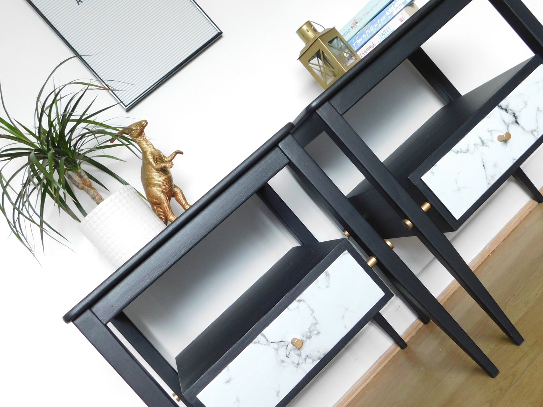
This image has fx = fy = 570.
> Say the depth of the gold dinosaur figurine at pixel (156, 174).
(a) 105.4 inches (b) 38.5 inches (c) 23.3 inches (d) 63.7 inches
b
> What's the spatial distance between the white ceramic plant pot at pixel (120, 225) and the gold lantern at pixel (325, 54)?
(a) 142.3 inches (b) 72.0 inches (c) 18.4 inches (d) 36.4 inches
c
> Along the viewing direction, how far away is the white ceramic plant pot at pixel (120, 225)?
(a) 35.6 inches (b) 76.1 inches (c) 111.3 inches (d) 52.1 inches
a
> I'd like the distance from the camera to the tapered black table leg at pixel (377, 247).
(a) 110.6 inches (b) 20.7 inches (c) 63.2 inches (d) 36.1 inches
d
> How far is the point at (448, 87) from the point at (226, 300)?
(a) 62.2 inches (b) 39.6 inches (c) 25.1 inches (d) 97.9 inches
c
